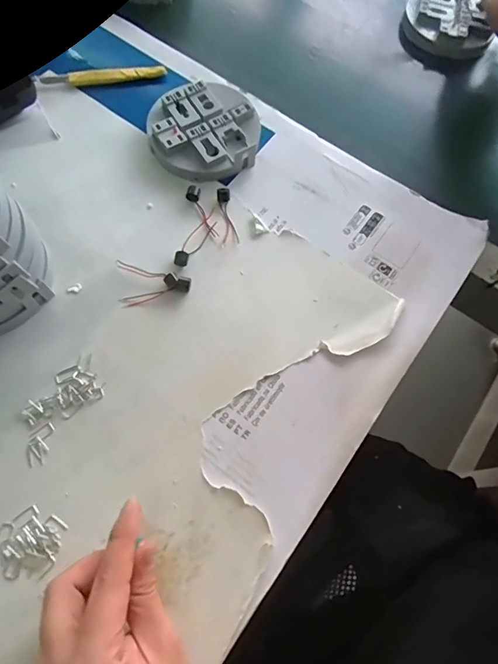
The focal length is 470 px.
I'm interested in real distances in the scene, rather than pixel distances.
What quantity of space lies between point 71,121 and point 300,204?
0.233 metres

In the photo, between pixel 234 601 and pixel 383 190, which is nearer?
pixel 234 601

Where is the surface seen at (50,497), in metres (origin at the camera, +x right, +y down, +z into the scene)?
(-0.141, 0.117, 0.330)

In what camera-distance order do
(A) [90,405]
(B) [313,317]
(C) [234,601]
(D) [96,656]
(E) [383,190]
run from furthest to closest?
(E) [383,190], (B) [313,317], (A) [90,405], (C) [234,601], (D) [96,656]

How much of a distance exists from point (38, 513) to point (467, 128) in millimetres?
553

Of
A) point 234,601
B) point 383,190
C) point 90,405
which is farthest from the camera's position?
point 383,190

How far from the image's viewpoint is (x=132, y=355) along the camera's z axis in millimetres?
368

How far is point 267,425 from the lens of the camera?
1.168ft

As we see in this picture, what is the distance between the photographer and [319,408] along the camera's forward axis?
358mm

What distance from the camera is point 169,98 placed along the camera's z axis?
1.421 feet

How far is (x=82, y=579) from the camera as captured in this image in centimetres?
27.6

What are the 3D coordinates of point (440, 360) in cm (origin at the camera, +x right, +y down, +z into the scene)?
(33.4, 5.0, 81.1)

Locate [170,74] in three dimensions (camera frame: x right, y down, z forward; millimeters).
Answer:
(-79, -262, 473)

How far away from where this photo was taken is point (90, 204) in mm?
411

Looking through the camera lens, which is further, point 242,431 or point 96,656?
point 242,431

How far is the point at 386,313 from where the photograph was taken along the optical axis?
386 millimetres

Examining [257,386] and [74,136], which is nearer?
[257,386]

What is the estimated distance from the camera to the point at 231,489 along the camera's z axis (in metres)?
0.336

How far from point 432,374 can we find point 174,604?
630 millimetres

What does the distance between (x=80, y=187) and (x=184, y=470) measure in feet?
0.868

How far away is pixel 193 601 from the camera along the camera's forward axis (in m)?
0.311

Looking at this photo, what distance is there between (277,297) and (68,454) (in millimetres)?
204

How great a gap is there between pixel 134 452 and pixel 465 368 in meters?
0.661
